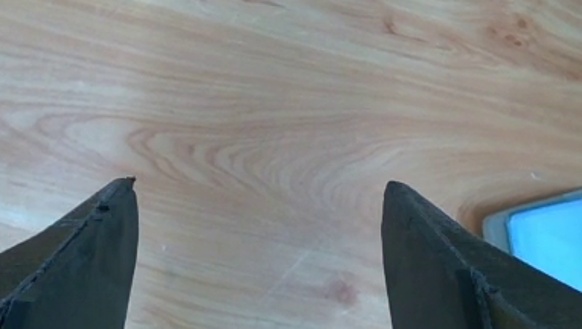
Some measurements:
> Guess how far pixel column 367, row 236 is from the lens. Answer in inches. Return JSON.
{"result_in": 14}
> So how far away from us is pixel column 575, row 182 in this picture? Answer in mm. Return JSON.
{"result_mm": 376}
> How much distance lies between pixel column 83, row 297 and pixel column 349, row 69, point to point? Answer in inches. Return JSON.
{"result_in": 10}
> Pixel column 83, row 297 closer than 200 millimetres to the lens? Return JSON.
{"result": true}
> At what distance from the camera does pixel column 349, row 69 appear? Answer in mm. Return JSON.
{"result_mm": 342}
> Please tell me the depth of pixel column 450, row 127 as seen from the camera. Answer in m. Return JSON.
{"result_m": 0.36}
